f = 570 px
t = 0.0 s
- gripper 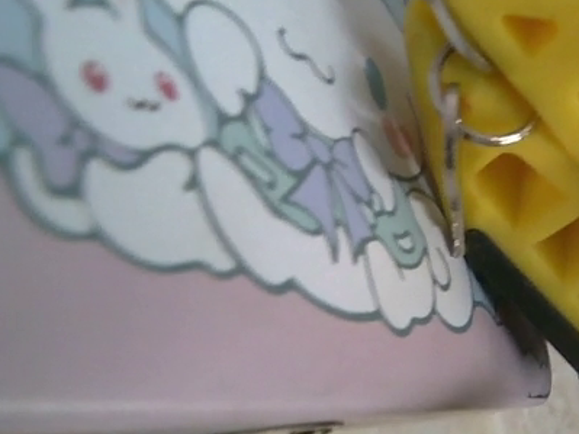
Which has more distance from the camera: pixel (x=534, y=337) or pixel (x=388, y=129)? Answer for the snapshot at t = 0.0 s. Pixel (x=534, y=337)
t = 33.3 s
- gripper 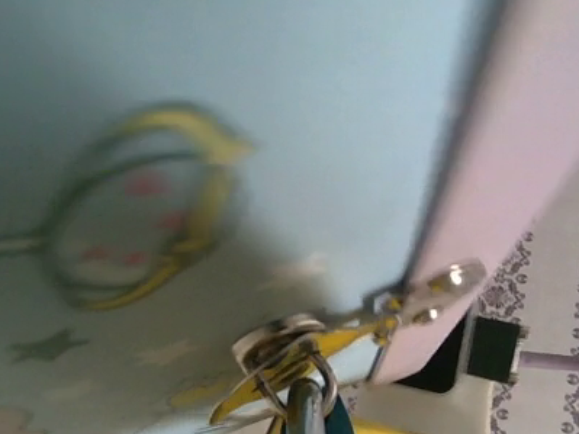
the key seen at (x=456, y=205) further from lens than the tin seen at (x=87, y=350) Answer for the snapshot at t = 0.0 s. Yes
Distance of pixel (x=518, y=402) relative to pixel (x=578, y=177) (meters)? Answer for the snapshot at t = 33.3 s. 0.319 m
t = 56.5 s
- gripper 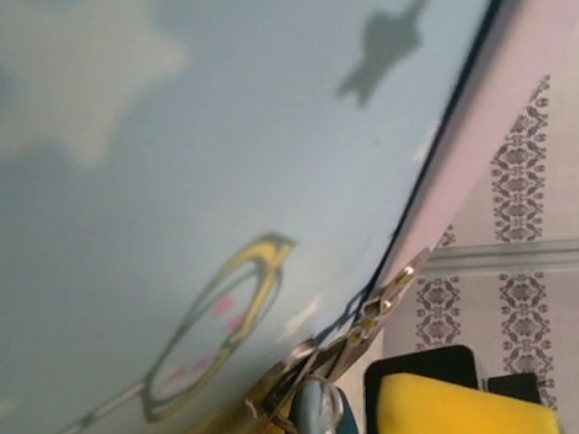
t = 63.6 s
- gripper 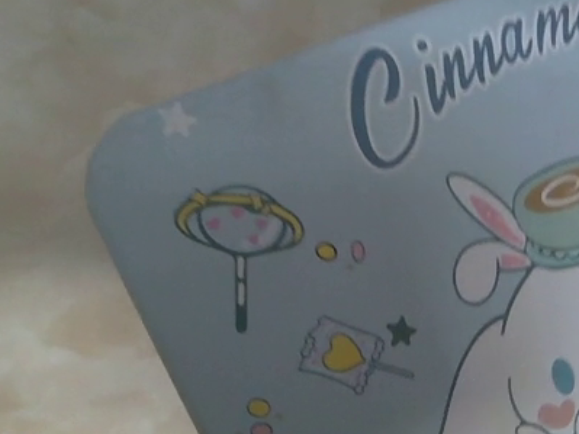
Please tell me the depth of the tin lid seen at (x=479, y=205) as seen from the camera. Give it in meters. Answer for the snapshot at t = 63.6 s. 0.120 m
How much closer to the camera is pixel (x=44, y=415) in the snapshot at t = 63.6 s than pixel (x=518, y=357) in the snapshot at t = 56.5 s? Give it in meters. 0.660 m
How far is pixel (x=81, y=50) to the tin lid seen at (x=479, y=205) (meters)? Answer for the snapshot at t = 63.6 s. 0.122 m
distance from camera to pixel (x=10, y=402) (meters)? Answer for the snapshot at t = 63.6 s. 0.157 m
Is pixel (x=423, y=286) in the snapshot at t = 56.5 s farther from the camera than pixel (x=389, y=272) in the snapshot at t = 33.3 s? Yes
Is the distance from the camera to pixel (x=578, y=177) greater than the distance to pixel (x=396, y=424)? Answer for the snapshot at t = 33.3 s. Yes
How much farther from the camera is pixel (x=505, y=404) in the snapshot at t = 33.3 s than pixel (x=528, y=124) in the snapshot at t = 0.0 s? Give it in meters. 0.617 m
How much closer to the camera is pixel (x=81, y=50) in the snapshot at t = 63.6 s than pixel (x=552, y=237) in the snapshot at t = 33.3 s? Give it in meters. 0.575 m
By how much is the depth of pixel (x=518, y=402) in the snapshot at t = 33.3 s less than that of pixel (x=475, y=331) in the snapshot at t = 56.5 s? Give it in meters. 0.183 m
